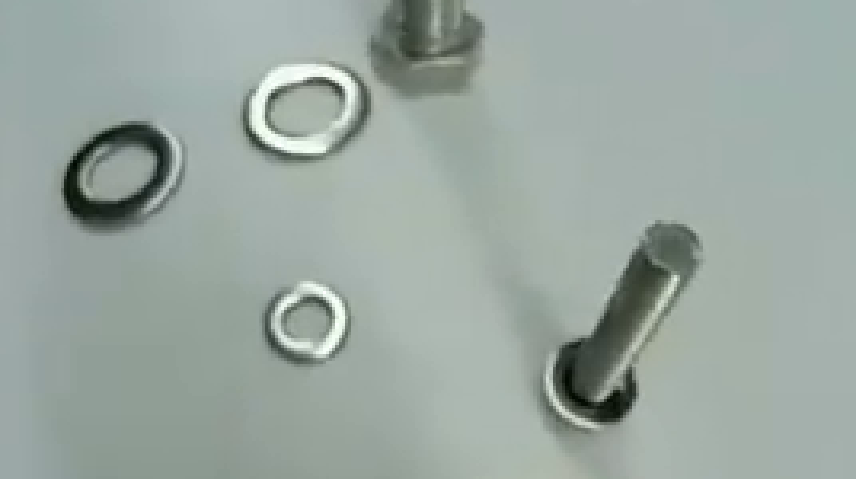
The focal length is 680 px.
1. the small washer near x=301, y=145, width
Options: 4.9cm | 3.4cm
3.4cm
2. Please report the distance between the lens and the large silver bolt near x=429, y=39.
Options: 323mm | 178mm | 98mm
178mm
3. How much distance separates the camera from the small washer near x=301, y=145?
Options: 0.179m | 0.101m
0.179m
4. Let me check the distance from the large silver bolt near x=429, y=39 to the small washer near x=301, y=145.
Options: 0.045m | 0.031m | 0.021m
0.045m
